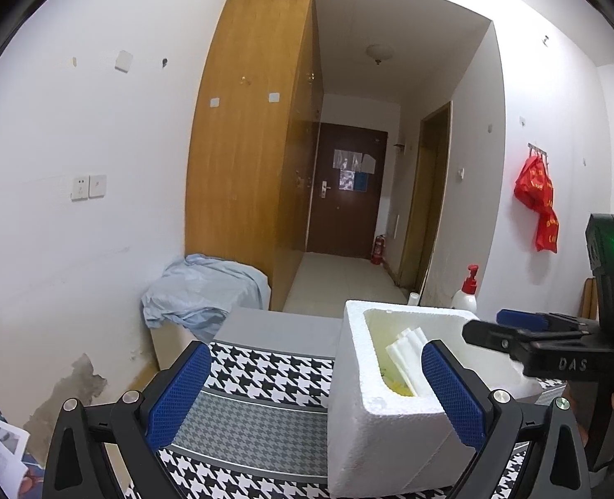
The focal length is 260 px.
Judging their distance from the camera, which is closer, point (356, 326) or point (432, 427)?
point (432, 427)

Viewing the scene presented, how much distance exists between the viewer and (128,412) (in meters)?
0.053

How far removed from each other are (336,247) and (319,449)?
3.824 m

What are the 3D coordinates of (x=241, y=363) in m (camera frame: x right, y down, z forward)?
(-0.112, 0.189, 0.388)

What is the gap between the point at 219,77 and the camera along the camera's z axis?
1.227 m

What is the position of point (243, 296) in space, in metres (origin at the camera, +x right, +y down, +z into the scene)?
(-0.310, 0.224, 1.202)

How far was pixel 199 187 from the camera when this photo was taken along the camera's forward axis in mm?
1402

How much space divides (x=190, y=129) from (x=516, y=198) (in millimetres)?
2006

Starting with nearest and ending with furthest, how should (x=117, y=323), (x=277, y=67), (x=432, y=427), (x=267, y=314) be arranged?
1. (x=432, y=427)
2. (x=267, y=314)
3. (x=117, y=323)
4. (x=277, y=67)

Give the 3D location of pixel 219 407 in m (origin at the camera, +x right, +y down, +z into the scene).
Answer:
(-0.122, 0.213, 0.284)

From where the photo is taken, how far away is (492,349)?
130 millimetres

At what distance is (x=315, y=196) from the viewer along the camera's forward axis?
3875mm

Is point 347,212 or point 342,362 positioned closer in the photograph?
point 342,362

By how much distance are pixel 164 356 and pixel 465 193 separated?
7.211 ft

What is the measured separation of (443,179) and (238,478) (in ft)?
7.948

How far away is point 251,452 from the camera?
223 millimetres

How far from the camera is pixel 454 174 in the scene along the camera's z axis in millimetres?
1765

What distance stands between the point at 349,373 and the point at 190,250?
1521mm

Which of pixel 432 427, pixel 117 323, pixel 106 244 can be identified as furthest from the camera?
pixel 117 323

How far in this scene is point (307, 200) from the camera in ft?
11.001

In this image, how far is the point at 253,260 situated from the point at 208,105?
100.2 centimetres

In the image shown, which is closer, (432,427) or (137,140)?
(432,427)

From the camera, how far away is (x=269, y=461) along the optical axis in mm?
213
